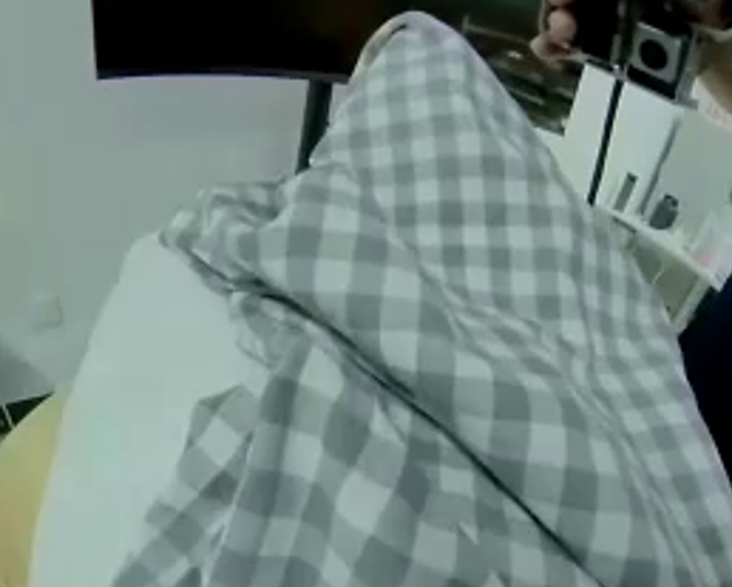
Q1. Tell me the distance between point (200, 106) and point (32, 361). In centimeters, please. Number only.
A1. 80.8

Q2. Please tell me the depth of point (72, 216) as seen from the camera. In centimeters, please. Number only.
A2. 89.3

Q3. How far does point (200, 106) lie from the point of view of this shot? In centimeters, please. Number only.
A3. 101.1

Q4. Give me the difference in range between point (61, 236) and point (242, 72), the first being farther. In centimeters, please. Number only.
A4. 25.5

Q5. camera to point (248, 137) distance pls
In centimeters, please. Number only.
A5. 113.3

